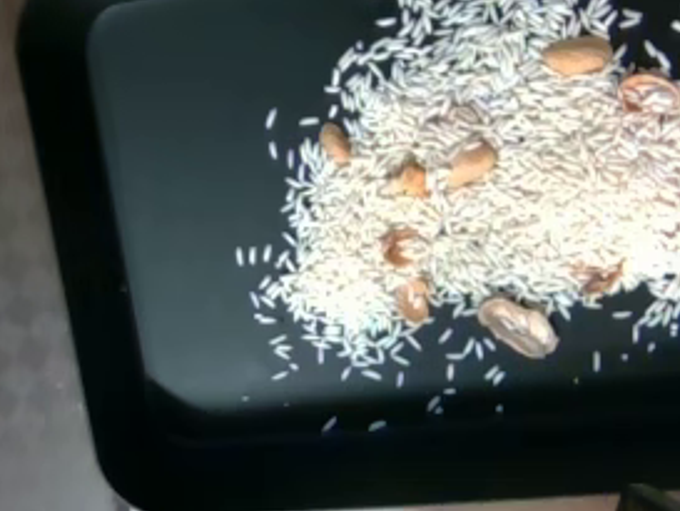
Input: how far is the point at (217, 180) from the point at (178, 417) in real life
Output: 94 mm.
Input: distance camera the point at (511, 31)
Output: 275 mm.
Input: distance camera the point at (399, 387)
Output: 301 mm.
Input: Can you tell how far the point at (586, 340) is from the camera?
Output: 295 mm.
Input: How far is the point at (464, 402) from where the picture was taken?
Output: 302 mm.
Input: How far is the point at (178, 417) from where the picture was taken?
Output: 307 mm.
Input: At what distance from the camera does the point at (564, 120) appear?
Output: 278 mm.
Input: Distance of the point at (217, 180) from the lens?
Output: 287 mm.
